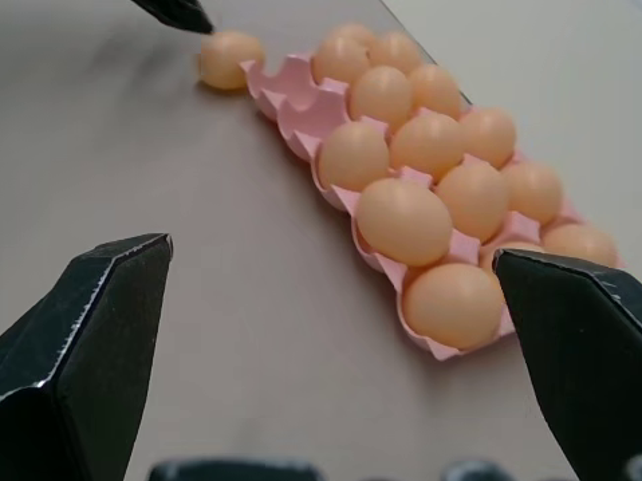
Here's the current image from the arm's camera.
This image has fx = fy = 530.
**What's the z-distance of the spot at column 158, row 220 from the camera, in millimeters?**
277 mm

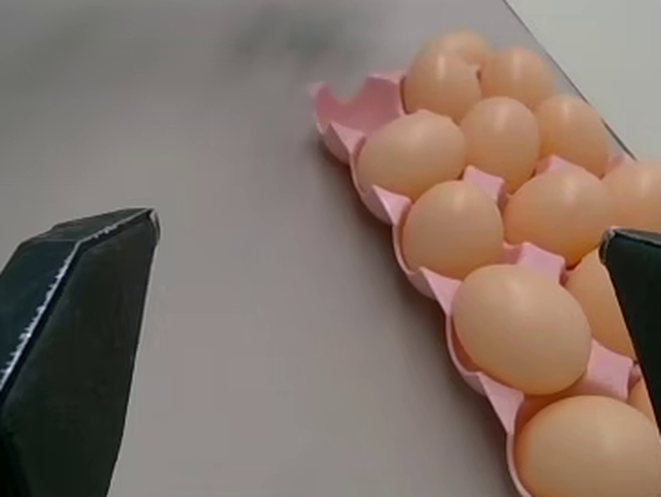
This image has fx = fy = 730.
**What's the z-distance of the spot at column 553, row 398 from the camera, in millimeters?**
252 mm

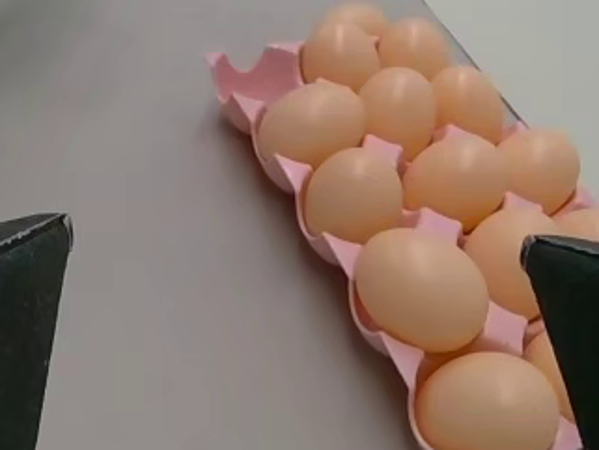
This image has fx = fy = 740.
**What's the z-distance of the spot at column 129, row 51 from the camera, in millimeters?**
387 mm

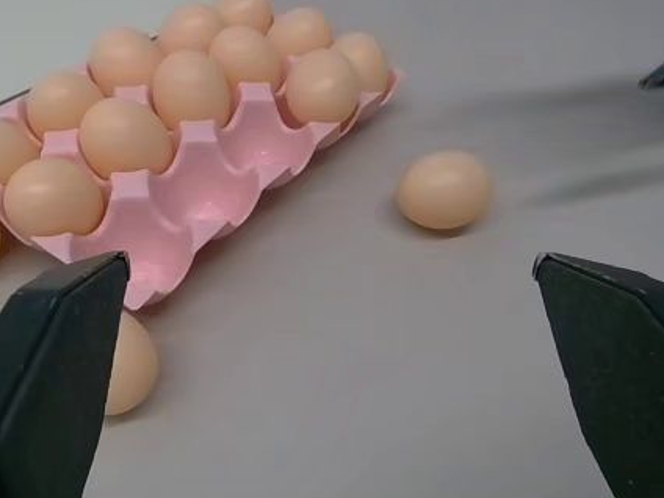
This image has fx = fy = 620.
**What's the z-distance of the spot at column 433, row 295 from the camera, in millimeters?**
280 mm

